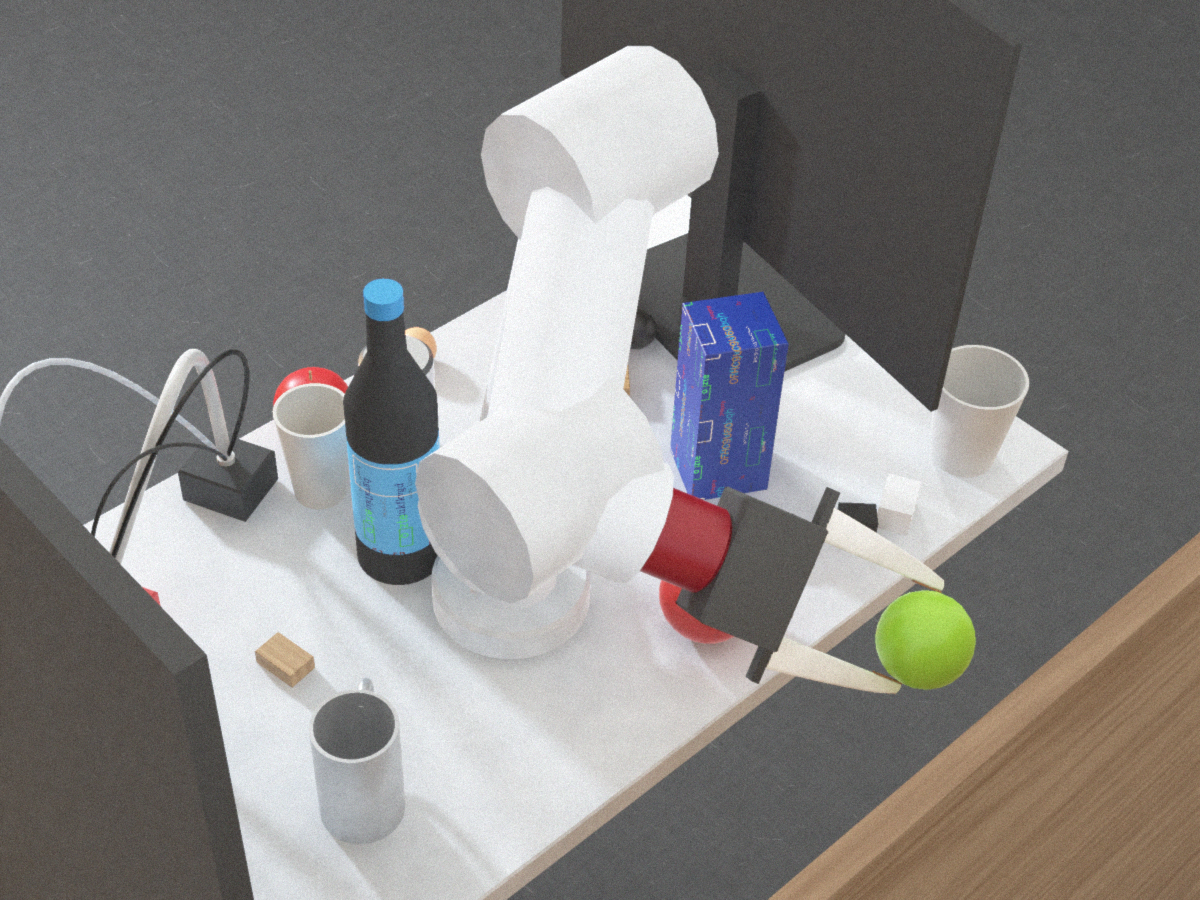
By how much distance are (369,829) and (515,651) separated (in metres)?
0.21

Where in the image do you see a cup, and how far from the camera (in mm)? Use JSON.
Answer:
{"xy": [314, 454], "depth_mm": 1576}

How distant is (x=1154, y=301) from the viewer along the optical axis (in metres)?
2.97

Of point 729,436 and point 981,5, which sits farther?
point 981,5

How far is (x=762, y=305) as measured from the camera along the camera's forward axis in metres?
1.58

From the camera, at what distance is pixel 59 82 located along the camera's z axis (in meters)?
3.30

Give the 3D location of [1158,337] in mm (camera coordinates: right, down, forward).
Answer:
(891, -180, 2908)

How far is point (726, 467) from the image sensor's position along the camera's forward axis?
5.370ft

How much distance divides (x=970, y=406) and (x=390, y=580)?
0.53 meters

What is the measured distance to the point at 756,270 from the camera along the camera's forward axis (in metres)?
1.88

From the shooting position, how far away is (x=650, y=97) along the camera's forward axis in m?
1.13

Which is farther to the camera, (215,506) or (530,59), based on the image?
(530,59)

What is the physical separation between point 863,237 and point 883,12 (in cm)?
21.4

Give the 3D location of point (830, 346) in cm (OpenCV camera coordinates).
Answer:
(22.8, -10.2, 180.2)

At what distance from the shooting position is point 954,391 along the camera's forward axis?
169.8 centimetres

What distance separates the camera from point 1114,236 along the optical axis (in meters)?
3.09

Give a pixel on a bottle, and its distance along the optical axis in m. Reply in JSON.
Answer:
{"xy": [389, 444], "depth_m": 1.455}

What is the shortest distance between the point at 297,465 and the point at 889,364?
0.53 meters

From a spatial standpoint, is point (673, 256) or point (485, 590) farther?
point (673, 256)
